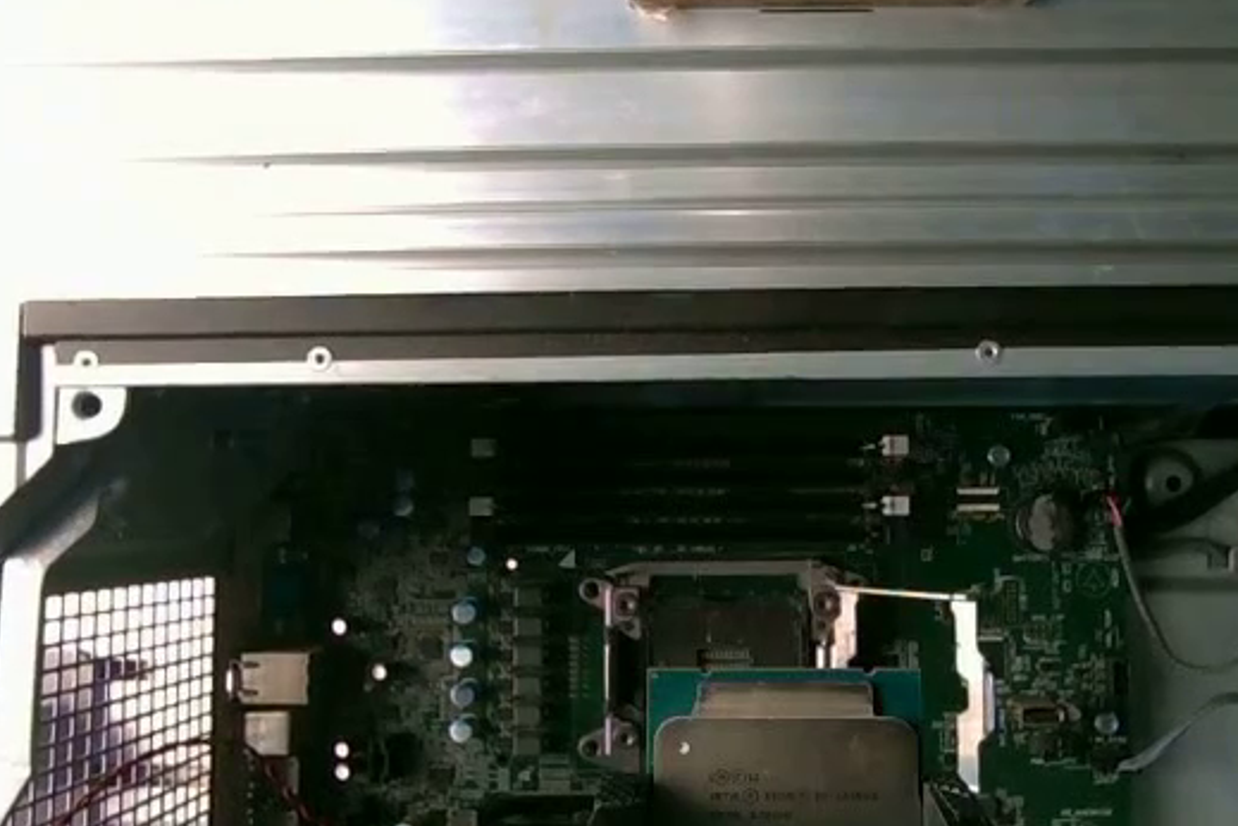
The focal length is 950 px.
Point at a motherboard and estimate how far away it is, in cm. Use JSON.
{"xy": [525, 562], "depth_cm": 33.9}
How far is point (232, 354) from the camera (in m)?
0.20
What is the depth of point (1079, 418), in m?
0.34
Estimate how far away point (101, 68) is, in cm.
37.4
